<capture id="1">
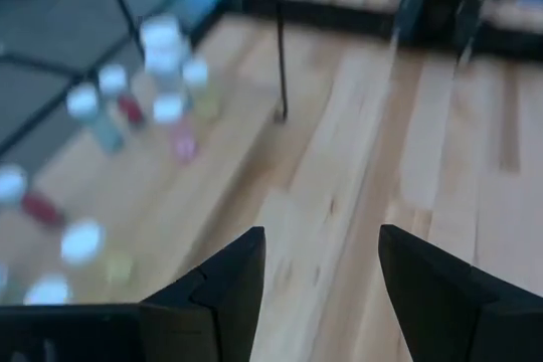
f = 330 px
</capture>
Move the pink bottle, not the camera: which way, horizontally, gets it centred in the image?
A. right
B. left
A.
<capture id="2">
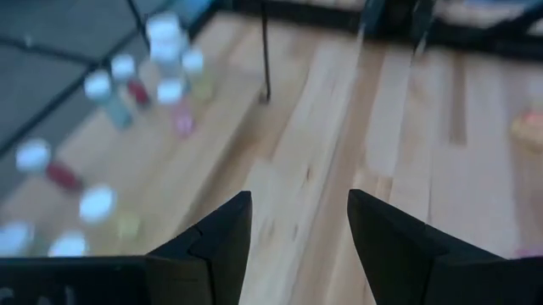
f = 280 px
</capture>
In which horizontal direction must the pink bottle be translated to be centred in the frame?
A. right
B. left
A.
